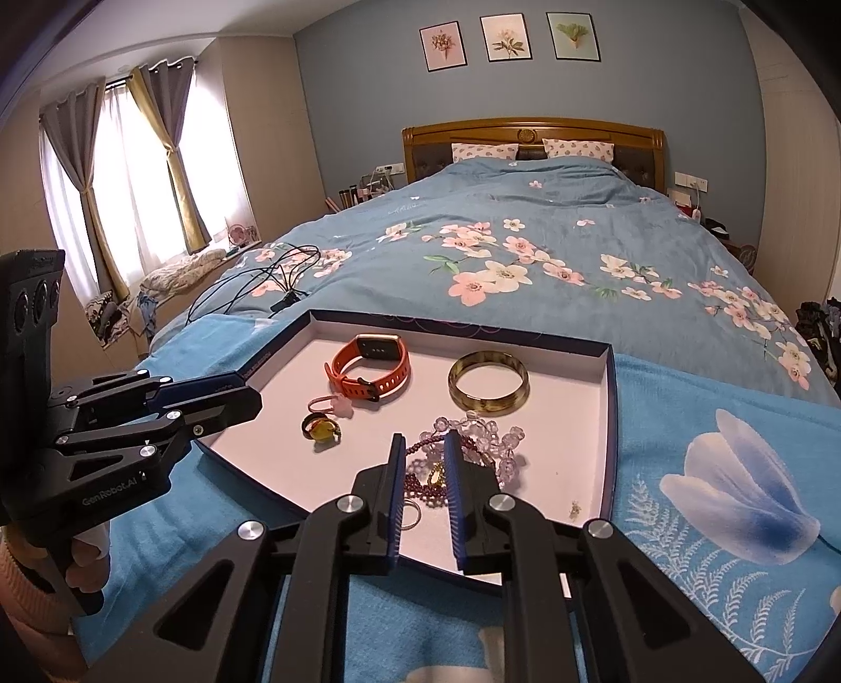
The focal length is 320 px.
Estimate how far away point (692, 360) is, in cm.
33.1
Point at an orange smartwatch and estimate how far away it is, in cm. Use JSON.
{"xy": [372, 347], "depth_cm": 28.3}
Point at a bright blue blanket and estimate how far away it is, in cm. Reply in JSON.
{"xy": [392, 631], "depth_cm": 11.9}
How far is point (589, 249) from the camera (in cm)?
70.3
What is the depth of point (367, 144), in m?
2.158
